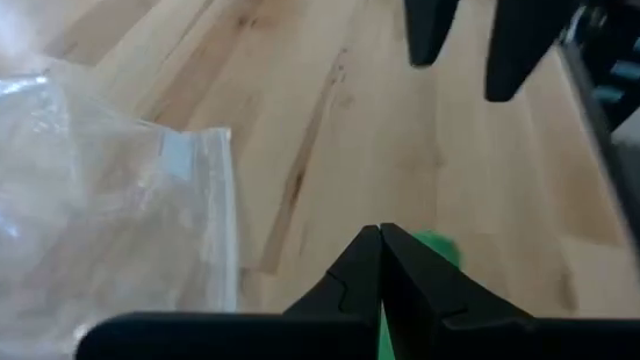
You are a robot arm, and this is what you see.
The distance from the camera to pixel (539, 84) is 360 mm.
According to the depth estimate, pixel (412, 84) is 333 mm from the camera.
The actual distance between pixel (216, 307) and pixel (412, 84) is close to 245 mm.
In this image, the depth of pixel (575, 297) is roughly 225 mm.
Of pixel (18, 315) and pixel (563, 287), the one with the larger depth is pixel (563, 287).
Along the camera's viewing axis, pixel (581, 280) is 233 mm out.
